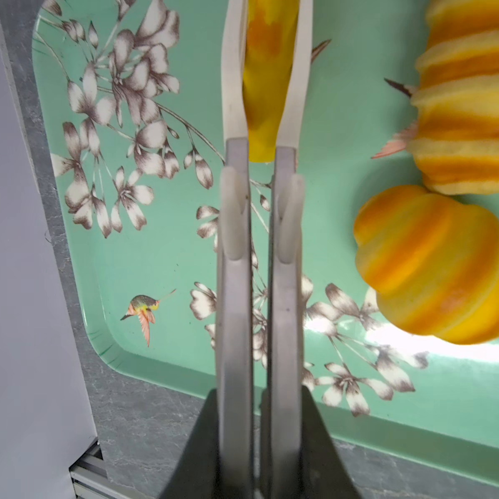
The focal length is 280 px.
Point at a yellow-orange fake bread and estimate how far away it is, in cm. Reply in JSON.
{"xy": [450, 272], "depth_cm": 12.2}
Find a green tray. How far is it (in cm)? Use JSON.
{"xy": [481, 421], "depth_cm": 17.6}
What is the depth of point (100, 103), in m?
0.234
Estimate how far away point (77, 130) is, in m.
0.250
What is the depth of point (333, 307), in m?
0.195
